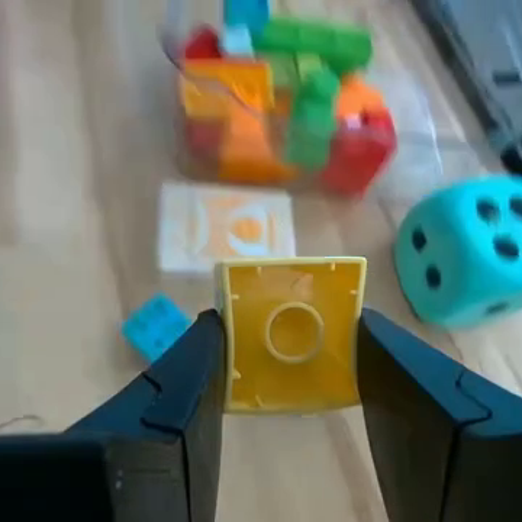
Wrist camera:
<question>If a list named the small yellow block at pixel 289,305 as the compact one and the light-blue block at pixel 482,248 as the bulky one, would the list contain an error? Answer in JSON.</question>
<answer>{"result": "no"}</answer>
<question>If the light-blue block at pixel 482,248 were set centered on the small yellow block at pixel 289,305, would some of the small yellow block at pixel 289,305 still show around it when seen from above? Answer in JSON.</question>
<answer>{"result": "no"}</answer>
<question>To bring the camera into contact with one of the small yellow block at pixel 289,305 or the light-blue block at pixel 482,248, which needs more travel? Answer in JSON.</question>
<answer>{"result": "the light-blue block"}</answer>
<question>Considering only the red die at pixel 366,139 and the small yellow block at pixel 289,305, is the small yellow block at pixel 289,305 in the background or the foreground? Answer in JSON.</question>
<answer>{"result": "the foreground"}</answer>
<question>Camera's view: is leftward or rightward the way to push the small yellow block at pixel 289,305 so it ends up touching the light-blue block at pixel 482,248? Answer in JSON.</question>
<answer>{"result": "rightward"}</answer>
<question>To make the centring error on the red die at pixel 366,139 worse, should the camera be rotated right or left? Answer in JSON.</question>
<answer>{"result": "left"}</answer>
